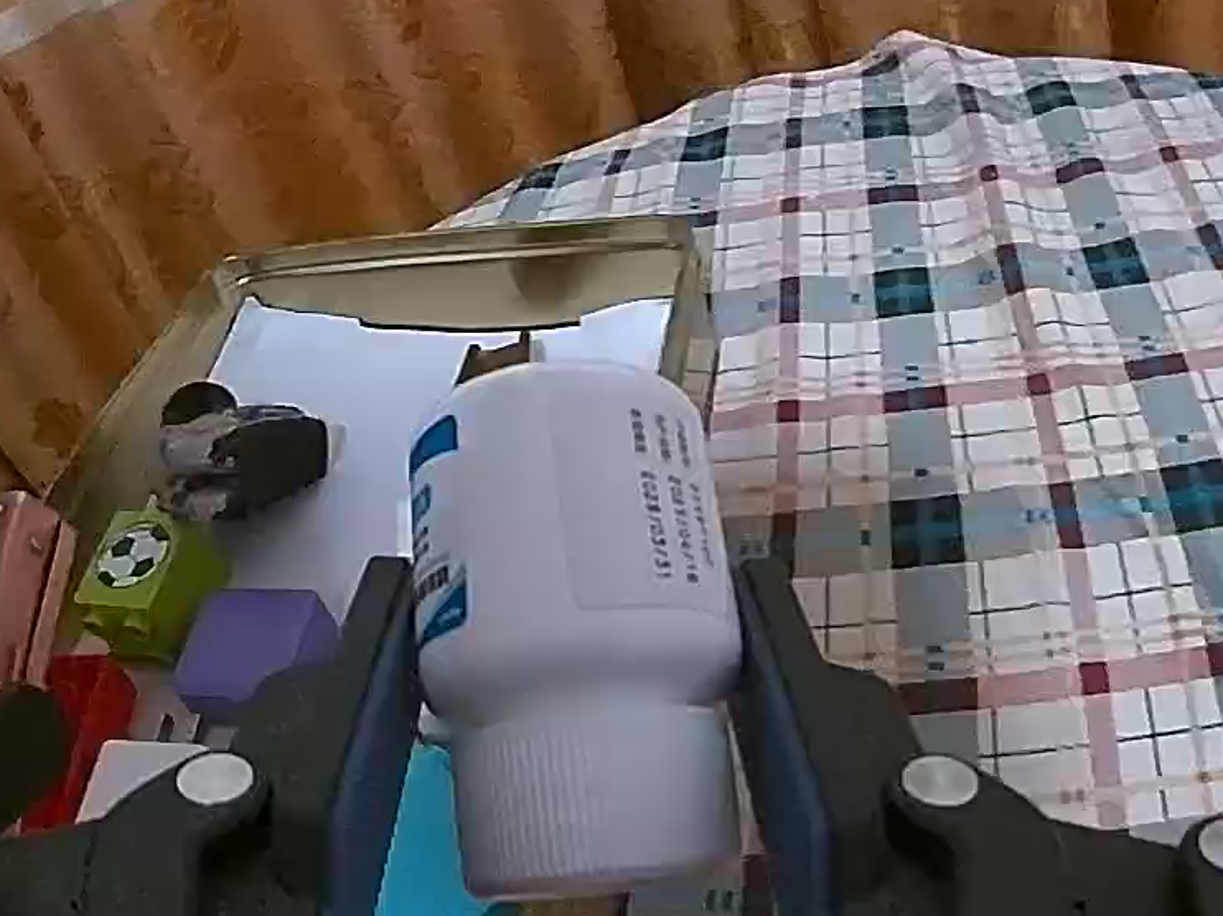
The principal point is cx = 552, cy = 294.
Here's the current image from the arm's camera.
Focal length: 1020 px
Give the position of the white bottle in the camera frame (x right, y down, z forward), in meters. (0.001, 0.027, 0.094)
